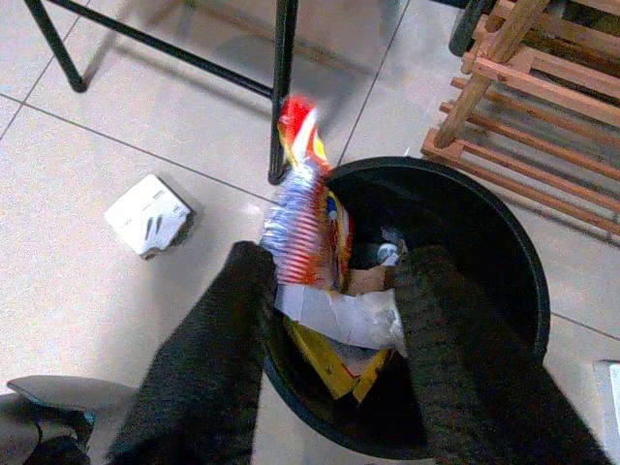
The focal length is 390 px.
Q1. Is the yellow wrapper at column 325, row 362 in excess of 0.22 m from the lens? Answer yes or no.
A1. Yes.

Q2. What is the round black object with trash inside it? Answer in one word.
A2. Bin

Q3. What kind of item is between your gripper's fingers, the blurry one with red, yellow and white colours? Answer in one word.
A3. Wrapper

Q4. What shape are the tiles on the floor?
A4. The floor tiles are flat with straight edges, and look square or rectangular.

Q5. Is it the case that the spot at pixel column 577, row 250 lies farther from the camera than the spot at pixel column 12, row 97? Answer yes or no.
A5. No.

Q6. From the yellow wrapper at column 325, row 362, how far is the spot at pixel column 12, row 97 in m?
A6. Approx. 0.721 m.

